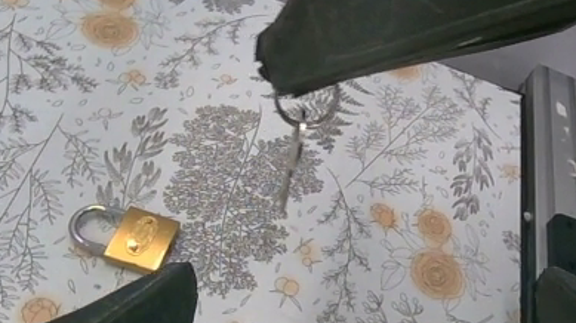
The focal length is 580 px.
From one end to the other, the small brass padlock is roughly 2.3 inches.
